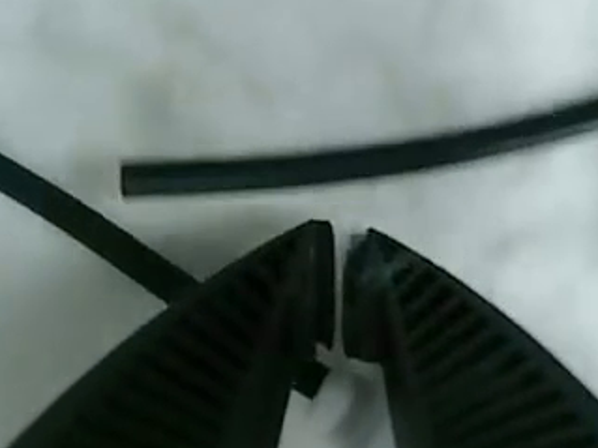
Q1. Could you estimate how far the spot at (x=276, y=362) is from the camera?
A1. Roughly 11.2 cm.

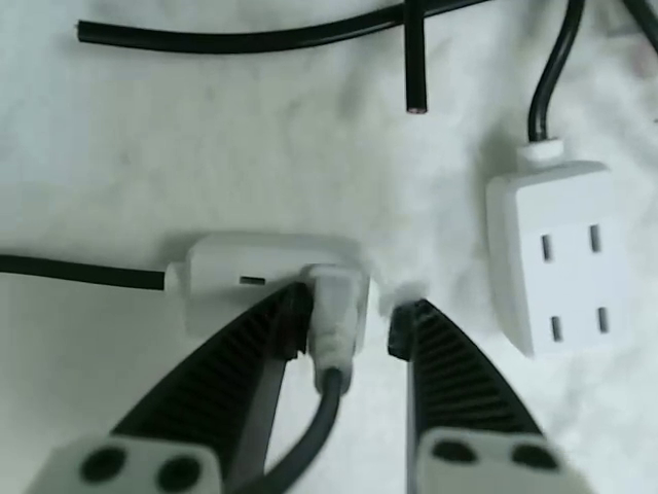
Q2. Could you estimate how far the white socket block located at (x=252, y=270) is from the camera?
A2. Roughly 11.8 cm.

